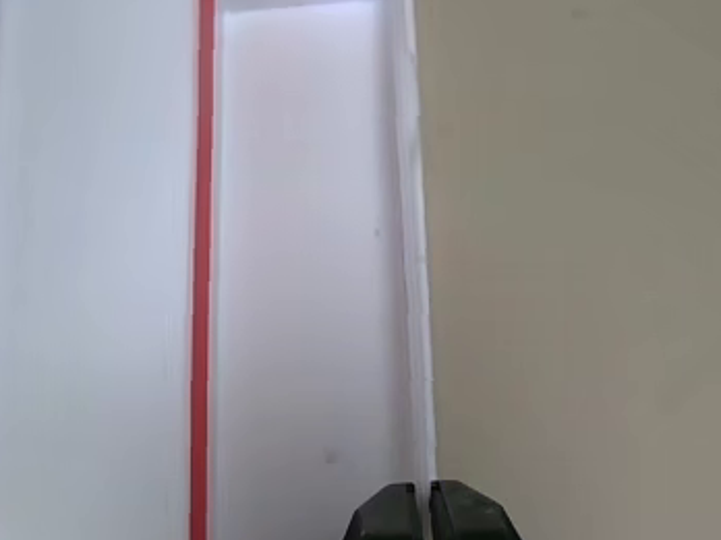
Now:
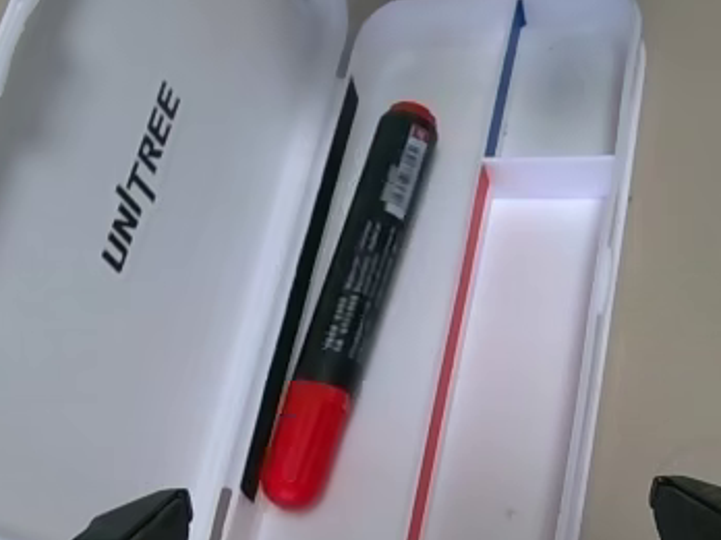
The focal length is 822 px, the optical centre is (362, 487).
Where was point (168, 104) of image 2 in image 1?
out of view
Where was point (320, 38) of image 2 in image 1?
out of view
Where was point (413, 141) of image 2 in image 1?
out of view
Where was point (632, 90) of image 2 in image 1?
out of view
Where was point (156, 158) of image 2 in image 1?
out of view
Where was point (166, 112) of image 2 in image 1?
out of view
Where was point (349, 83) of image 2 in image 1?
out of view
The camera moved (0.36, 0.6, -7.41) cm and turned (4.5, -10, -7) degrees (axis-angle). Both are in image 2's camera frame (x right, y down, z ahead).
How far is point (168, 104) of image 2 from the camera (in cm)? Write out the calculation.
In image 1: out of view, so can't triangulate
Depth by eye: about 20.7 cm
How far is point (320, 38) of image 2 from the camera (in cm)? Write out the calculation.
In image 1: out of view, so can't triangulate
Depth by eye: about 25.9 cm
